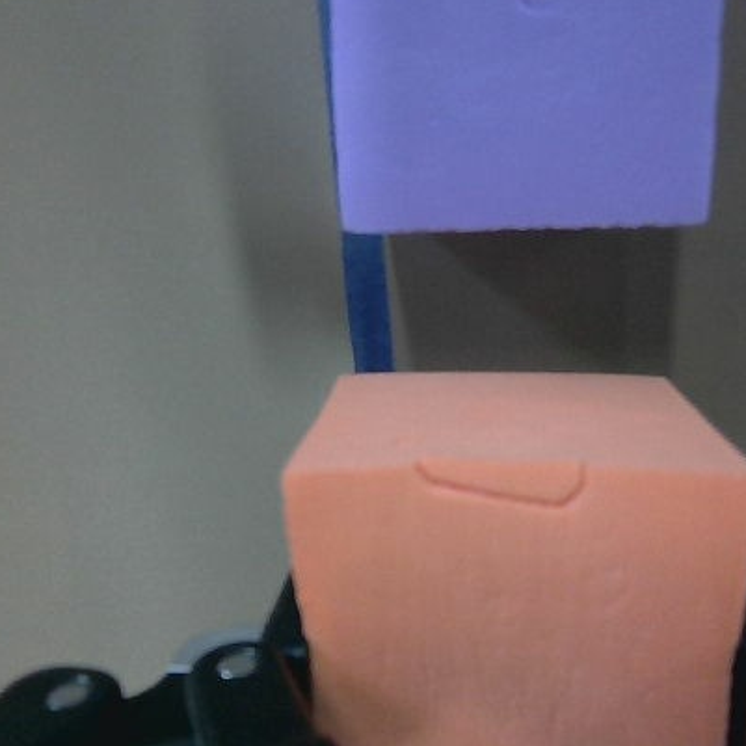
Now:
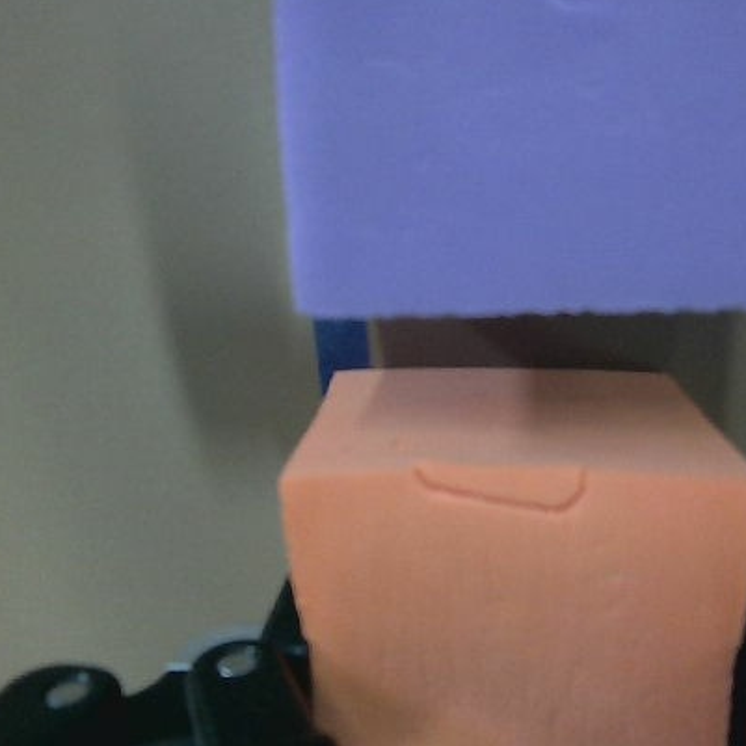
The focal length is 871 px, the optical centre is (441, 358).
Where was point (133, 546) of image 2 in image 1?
[191, 450]
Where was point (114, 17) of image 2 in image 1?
[188, 20]
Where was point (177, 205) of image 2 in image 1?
[235, 169]
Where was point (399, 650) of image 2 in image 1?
moved
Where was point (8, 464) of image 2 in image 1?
[91, 381]
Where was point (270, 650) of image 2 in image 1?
on the gripper
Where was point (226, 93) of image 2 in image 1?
[275, 81]
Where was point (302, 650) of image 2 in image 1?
on the gripper
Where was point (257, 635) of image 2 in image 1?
on the gripper
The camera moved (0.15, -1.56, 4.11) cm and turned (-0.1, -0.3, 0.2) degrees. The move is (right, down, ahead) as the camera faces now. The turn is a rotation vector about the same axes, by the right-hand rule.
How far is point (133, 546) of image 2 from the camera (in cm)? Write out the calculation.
Match in image 1: (191, 450)
Lens distortion: small
With the camera's turn undone = (191, 450) rotated by (0.1, 0.3, -0.2) degrees = (196, 449)
Disparity in y = 449 - 546 = -97 px
Pixels from centre = 449 - 358 = 91 px
Depth = (focal length * move down - pixels from centre * move ahead) / disparity = (871 * (-1.56) - 91 * 4.11) / (-97) = (-1358.76 - 374.01) / (-97) = -1732.77 / (-97) = 17.9 cm
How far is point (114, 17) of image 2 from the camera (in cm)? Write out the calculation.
Match in image 1: (188, 20)
Lens distortion: small
With the camera's turn undone = (188, 20) rotated by (0.1, 0.3, -0.2) degrees = (192, 20)
Disparity in x = 192 - 114 = 78 px
Pixels from centre = 192 - 441 = -249 px
Depth = (focal length * move right - pixels from centre * move ahead) / disparity = (871 * 0.15 - (-249) * 4.11) / 78 = (130.65 - (-1023.39)) / 78 = 1154.04 / 78 = 14.8 cm
